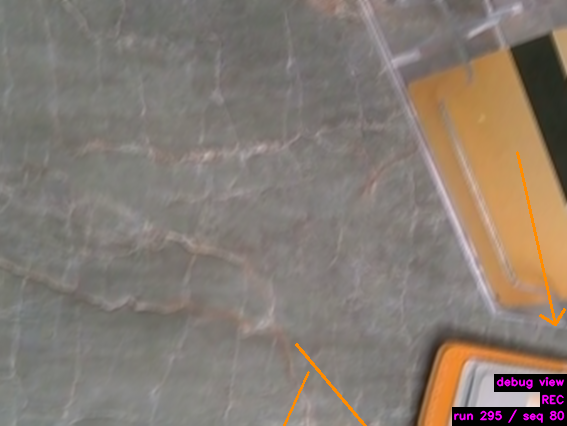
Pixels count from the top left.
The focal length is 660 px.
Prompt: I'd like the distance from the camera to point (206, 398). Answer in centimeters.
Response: 19.8 cm.

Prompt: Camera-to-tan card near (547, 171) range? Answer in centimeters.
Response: 19.4 cm.

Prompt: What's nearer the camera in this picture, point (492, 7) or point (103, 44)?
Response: Point (103, 44).

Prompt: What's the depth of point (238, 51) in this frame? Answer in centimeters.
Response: 19.4 cm.

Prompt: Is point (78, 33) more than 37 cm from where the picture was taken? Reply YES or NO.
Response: NO.

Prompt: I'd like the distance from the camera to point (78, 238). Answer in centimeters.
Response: 18.2 cm.

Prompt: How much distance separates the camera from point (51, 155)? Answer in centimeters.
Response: 17.8 cm.

